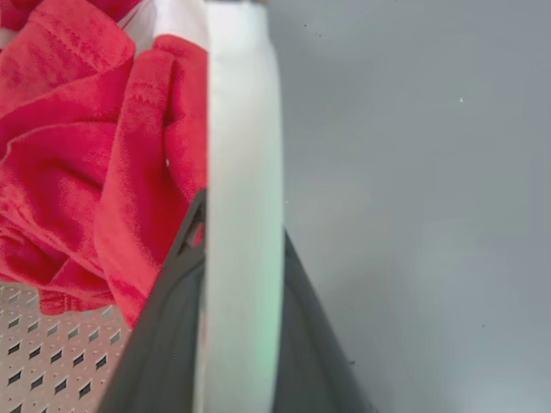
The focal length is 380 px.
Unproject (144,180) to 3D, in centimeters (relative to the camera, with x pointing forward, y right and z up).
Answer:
(11.9, -4.3, 0.9)

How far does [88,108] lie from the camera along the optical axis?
0.423 feet

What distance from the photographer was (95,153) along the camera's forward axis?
0.430ft

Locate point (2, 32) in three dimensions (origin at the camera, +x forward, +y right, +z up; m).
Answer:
(0.143, -0.117, 0.075)

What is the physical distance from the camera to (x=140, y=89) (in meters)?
0.124

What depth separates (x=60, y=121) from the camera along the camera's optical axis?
5.07 inches

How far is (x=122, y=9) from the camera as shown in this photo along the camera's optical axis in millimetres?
174

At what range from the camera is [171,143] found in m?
0.128

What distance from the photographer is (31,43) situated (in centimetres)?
13.3

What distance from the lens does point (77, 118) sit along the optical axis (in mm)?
130

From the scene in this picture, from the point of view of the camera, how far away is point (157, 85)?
127 millimetres
